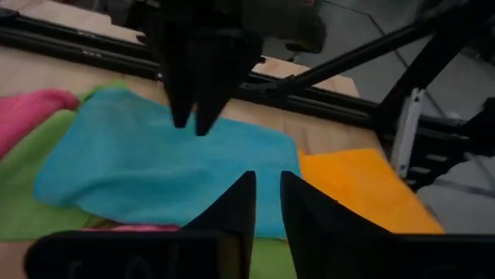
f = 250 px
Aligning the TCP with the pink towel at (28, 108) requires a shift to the left.
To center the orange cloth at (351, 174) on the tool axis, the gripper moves 144 mm right and 121 mm down.
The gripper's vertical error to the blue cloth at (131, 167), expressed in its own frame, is 62 mm down.
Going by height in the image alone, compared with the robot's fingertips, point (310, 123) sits higher.
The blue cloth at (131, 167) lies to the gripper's left.
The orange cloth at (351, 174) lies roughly 308 mm from the fingertips.
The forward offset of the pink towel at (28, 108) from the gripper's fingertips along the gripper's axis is 182 mm.
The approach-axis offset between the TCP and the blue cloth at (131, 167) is 145 mm.
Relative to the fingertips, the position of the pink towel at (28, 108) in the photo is higher.
